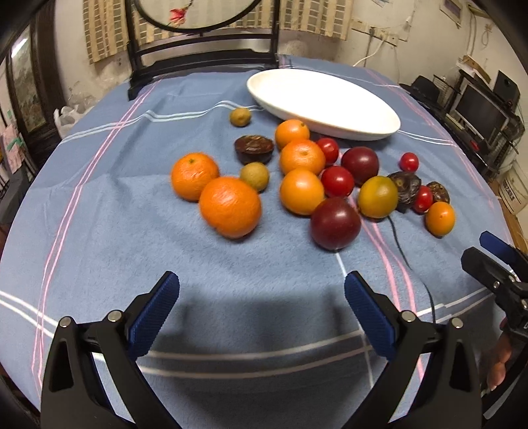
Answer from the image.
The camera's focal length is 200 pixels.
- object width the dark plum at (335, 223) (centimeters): 3.8
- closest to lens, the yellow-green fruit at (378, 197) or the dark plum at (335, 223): dark plum
